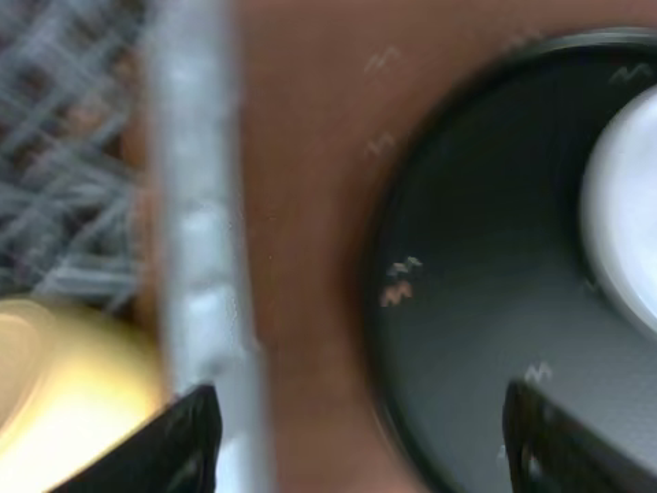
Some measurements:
farther object (pixel column 189, row 448 | pixel column 455, row 396): pixel column 455, row 396
pixel column 41, row 129 observed depth (centimeters): 28.7
pixel column 604, row 374 depth value (centimeters): 27.0
depth reading for pixel column 85, row 196 (centimeters): 28.2
Distance (pixel column 189, row 448, pixel column 455, row 396) (centimeters): 22.5
depth reading for pixel column 315, row 455 (centimeters): 27.3
